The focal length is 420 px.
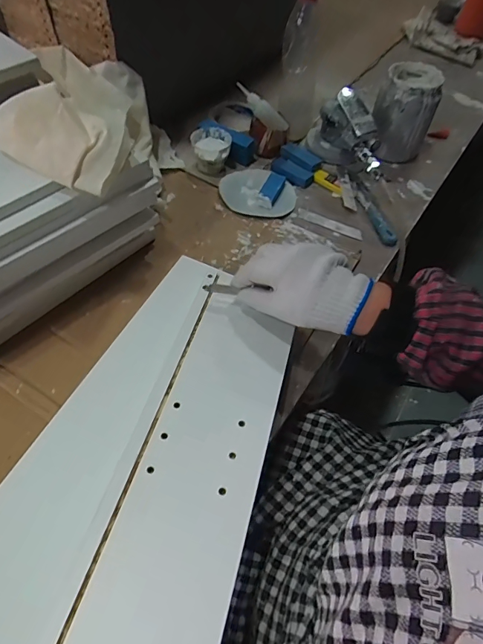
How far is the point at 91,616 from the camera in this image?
0.990 ft

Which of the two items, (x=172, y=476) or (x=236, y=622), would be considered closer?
(x=172, y=476)

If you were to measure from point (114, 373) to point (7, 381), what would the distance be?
0.112 metres

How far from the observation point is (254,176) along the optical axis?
2.258 ft

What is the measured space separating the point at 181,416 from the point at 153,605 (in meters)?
0.148

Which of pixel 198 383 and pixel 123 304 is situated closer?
pixel 198 383

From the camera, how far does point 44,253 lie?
464mm

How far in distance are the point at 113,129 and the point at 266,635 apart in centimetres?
49.6

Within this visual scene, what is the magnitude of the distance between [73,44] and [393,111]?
0.499 metres

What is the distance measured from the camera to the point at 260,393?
420 mm

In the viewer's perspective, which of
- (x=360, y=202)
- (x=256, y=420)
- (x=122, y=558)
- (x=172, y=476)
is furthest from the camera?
(x=360, y=202)

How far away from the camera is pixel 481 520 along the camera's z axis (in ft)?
0.675

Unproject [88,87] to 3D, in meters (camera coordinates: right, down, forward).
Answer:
(-0.224, -0.343, 0.619)

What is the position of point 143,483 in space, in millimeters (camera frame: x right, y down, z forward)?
(-82, 135, 355)

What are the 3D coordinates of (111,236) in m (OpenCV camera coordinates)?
(-0.153, -0.101, 0.498)

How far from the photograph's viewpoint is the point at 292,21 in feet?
2.018

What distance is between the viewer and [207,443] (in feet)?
1.260

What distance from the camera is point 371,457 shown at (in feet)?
1.526

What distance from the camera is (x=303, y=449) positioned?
488mm

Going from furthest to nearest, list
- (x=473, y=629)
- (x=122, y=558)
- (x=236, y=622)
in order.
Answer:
(x=236, y=622) → (x=122, y=558) → (x=473, y=629)

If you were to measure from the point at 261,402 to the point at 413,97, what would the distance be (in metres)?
0.555

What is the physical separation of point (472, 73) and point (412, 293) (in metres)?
0.921

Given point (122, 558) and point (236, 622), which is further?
point (236, 622)
